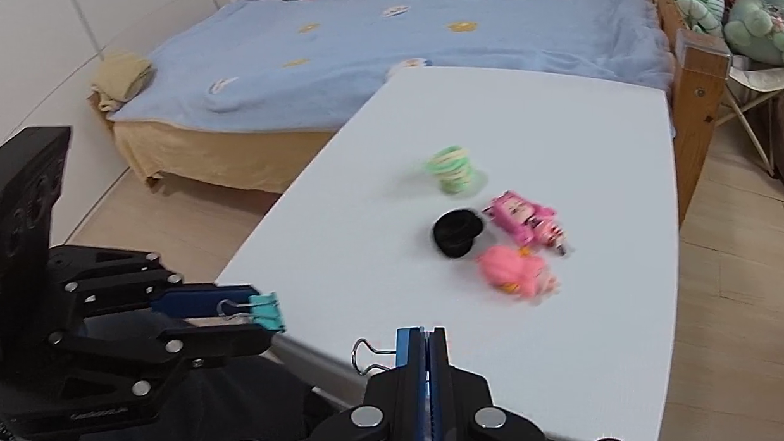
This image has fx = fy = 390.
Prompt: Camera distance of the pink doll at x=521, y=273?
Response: approx. 0.235m

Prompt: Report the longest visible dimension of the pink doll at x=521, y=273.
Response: approx. 0.053m

